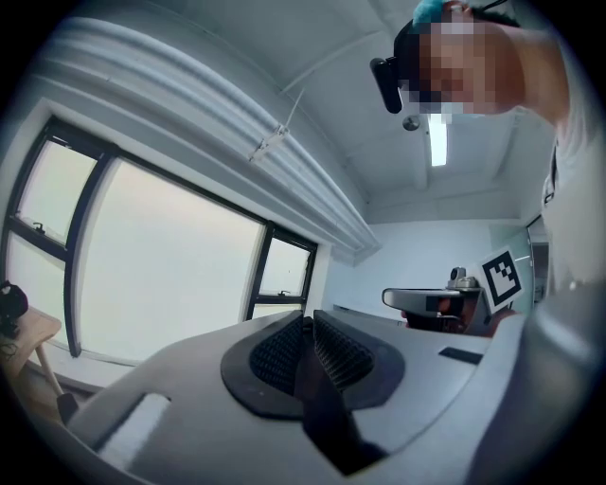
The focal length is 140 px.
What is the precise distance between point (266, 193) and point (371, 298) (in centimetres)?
236.3

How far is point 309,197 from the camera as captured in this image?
1345 mm

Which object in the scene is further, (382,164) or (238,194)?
(382,164)

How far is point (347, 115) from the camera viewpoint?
1.44 metres

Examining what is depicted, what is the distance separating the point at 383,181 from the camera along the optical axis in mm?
2470

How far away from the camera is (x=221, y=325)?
1182 mm

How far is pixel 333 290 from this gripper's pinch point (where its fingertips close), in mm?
2157

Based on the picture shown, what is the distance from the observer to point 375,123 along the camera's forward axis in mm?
1450

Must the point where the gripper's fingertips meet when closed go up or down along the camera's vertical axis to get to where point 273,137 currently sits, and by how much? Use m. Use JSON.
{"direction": "up", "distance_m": 0.656}

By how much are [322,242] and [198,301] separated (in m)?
1.65

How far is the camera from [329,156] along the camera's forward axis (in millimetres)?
1860

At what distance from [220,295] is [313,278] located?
125.9cm

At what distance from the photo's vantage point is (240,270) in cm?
138.5

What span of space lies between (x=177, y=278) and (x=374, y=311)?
2563 mm

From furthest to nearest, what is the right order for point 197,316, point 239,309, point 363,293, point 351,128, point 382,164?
point 363,293 → point 382,164 → point 351,128 → point 239,309 → point 197,316

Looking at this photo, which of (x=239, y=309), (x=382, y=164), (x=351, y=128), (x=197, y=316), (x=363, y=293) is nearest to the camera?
(x=197, y=316)

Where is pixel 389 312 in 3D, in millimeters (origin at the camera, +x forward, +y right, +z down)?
(1957, 1358, 1126)

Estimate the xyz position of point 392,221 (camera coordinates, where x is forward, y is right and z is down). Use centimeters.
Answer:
(250.7, 170.2, -40.0)

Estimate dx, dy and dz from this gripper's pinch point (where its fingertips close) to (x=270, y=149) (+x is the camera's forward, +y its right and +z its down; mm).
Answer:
(694, -225, -642)

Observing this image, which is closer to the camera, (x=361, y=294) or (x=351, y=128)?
(x=351, y=128)

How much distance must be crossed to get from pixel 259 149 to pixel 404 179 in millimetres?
2683

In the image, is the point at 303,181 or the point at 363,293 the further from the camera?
the point at 363,293

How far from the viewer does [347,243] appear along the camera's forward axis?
2.46m

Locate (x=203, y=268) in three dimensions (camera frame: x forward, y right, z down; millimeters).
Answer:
(1110, -904, 239)

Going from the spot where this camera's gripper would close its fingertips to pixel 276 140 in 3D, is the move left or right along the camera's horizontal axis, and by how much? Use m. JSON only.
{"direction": "left", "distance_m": 0.174}

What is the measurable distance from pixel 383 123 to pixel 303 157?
1.53 metres
